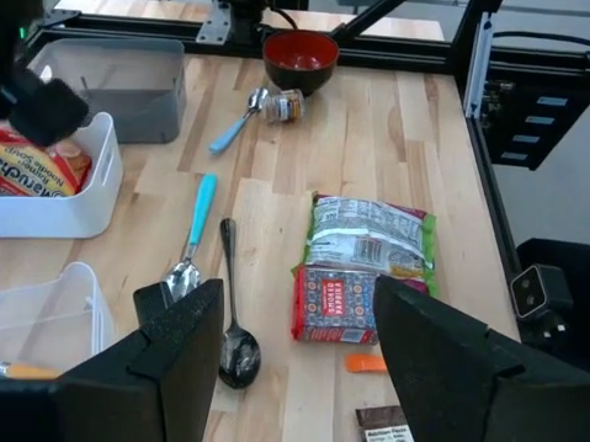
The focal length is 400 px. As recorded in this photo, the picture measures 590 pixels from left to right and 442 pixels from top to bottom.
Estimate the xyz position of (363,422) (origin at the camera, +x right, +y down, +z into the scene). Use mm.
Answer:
(61, 180, 357)

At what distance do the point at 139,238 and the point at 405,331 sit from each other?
0.425m

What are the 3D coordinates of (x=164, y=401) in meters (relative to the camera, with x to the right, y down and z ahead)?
(-0.020, 0.028, 0.060)

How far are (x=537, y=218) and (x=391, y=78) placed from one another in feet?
4.114

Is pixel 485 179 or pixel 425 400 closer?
pixel 425 400

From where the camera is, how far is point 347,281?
1.297ft

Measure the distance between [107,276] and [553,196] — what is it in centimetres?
180.6

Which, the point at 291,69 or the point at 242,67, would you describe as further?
the point at 242,67

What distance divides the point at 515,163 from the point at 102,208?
2.527 feet

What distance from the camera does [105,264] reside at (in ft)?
1.430

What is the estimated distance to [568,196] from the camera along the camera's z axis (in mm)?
1715

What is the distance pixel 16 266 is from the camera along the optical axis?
424mm

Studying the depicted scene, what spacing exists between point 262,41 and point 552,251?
61.9 cm

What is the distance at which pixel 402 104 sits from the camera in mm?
648

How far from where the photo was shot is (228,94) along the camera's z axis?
0.631 m

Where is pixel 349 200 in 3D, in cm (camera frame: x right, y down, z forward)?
(6.1, -2.4, 46.2)

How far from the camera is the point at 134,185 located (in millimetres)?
506

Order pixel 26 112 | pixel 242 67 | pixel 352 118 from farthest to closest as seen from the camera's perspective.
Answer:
pixel 242 67 → pixel 352 118 → pixel 26 112

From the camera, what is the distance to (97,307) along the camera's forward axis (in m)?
0.334

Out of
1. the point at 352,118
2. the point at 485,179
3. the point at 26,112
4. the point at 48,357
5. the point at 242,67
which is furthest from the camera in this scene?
the point at 242,67

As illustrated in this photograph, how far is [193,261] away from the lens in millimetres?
446

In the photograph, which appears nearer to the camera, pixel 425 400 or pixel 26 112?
pixel 425 400

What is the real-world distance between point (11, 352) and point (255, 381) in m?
0.243
